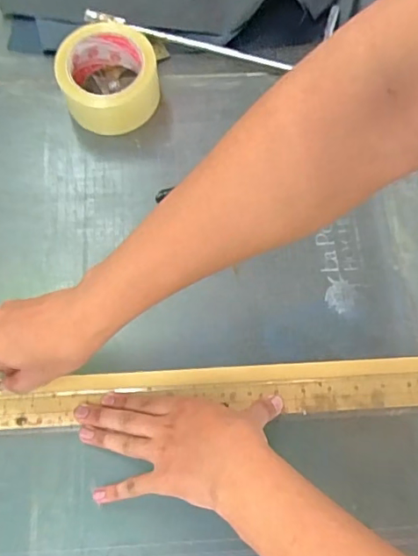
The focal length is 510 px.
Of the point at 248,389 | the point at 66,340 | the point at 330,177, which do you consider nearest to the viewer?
the point at 330,177

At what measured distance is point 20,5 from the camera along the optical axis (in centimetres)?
63.2

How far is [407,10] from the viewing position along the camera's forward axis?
0.231 m

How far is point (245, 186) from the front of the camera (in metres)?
0.287

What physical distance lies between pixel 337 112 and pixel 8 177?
406 millimetres

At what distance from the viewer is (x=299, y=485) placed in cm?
29.8

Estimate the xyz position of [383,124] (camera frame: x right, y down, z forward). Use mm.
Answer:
(84, -73, 255)

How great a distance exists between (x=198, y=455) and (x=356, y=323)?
0.761ft

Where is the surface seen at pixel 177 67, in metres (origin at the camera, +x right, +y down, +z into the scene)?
(-0.037, -0.244, 0.620)

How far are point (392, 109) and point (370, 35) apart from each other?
34mm

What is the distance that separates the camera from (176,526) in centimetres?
42.2

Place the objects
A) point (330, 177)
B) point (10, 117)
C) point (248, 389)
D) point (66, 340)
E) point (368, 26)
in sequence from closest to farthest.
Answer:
point (368, 26) → point (330, 177) → point (66, 340) → point (248, 389) → point (10, 117)

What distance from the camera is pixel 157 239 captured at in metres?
0.330

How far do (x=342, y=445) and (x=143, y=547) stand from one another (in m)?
0.198

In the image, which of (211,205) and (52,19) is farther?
(52,19)

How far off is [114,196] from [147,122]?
9.4cm

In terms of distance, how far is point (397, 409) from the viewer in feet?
1.547

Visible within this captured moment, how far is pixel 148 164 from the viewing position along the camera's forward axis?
1.847 feet

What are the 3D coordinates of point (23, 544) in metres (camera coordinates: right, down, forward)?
(-0.157, 0.225, 0.408)

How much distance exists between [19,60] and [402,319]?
1.694 feet

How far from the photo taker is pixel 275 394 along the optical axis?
0.473 meters

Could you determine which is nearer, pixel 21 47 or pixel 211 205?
pixel 211 205

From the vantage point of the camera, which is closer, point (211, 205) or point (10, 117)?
point (211, 205)
